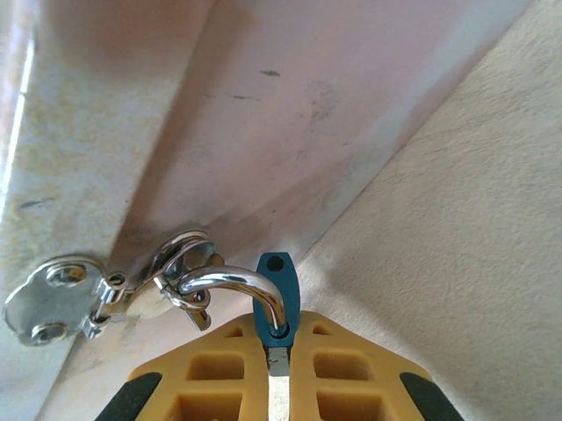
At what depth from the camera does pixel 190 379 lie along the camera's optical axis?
2.54 inches

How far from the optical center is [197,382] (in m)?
0.061

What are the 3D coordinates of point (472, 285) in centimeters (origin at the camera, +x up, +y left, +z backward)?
(-1.9, -4.7, -8.3)

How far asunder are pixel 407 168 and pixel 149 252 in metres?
0.068

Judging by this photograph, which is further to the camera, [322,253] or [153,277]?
[322,253]

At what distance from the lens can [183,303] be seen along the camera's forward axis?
0.073 m

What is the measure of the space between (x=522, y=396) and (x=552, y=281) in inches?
1.07

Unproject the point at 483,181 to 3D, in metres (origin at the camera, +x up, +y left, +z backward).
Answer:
(0.006, -0.048, -0.081)

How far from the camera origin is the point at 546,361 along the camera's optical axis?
0.074m

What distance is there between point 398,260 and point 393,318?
0.055ft

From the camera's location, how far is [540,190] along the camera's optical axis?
0.244ft

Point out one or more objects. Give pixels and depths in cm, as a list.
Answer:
- tiny blue padlock (277,293): 7.4 cm
- riveted hasp plate (49,303): 6.0 cm

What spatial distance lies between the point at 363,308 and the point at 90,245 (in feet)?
0.251

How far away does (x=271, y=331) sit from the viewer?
8.0cm

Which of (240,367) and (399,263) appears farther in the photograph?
(399,263)

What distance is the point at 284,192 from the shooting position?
0.270 feet

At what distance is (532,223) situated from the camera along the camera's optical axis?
0.075 metres

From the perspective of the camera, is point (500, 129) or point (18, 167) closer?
point (18, 167)
